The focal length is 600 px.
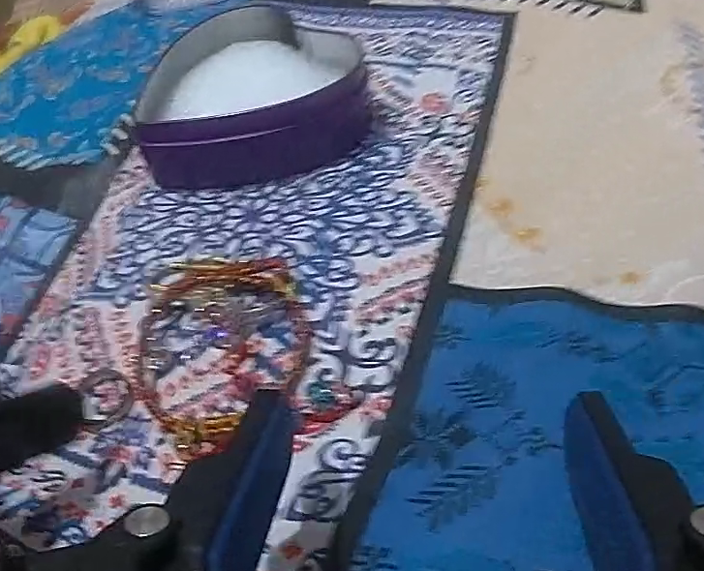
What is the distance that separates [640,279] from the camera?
180 millimetres

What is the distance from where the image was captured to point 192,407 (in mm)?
173

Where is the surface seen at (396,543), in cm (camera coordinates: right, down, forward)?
(0.9, 5.6, 12.2)

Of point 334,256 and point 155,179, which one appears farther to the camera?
point 155,179

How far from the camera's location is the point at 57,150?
0.980ft

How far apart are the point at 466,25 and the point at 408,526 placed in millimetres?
265

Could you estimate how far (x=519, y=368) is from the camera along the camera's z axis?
0.16 metres

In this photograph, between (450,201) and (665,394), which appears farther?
(450,201)

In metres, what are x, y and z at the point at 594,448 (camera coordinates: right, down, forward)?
(0.042, 0.029, 0.097)

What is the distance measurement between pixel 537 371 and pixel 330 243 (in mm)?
87

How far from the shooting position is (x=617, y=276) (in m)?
0.18

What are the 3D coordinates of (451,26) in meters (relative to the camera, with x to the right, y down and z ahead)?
(0.052, -0.140, 0.299)

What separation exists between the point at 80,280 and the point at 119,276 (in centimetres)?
2.6

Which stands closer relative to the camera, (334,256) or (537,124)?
(334,256)

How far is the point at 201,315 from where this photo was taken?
197mm

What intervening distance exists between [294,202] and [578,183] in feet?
0.36

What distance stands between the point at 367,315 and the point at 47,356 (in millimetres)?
120

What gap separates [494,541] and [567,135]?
17.8 cm

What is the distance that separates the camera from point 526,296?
18.2 cm

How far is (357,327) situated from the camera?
7.12 inches

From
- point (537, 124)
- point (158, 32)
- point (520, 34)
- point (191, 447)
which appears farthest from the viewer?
point (158, 32)

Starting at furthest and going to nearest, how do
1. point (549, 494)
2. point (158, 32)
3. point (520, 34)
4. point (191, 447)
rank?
1. point (158, 32)
2. point (520, 34)
3. point (191, 447)
4. point (549, 494)

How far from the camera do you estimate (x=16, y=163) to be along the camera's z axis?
29.2 cm
